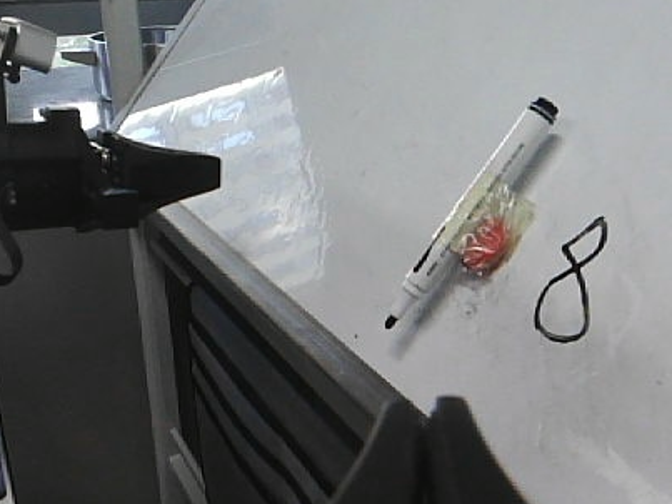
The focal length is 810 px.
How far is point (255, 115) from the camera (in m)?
0.69
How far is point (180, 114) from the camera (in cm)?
81.9
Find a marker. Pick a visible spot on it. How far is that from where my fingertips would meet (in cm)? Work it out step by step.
Where the fingertips would meet: pixel (429, 458), depth ~ 11.7 cm
Marker: pixel (516, 149), depth ~ 41.6 cm
Ahead = object depth - fingertip depth = 41.6 - 11.7 = 29.9 cm
Right of the fingertips ~ 4.6 cm
Down from the fingertips ~ -7.6 cm
Total distance = sqrt(ahead**2 + right**2 + down**2) = sqrt(29.9**2 + 4.6**2 + (-7.6)**2) = 31.2 cm
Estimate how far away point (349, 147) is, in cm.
55.8
